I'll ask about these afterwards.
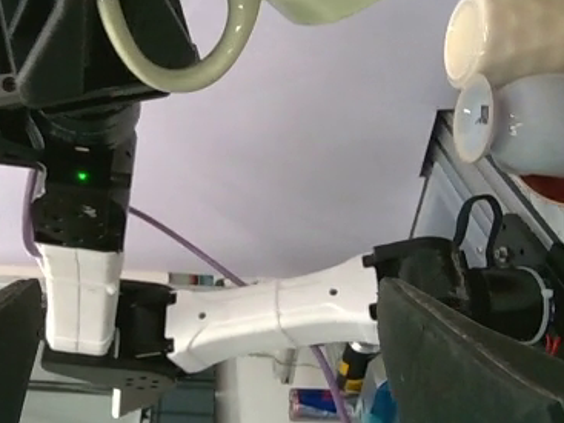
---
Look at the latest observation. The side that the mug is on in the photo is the right.
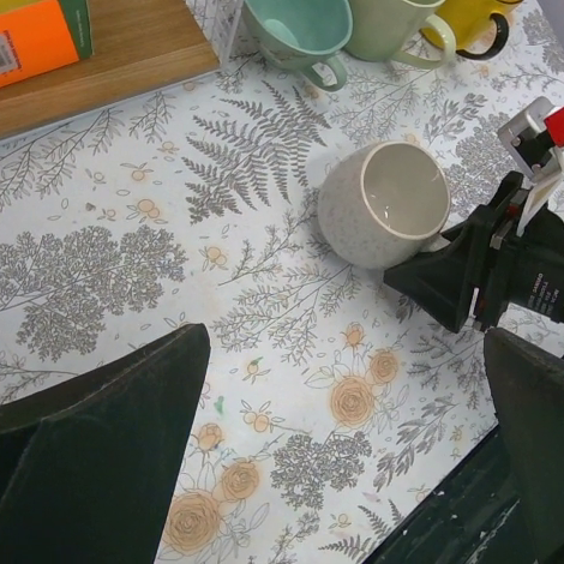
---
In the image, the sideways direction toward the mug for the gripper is right.
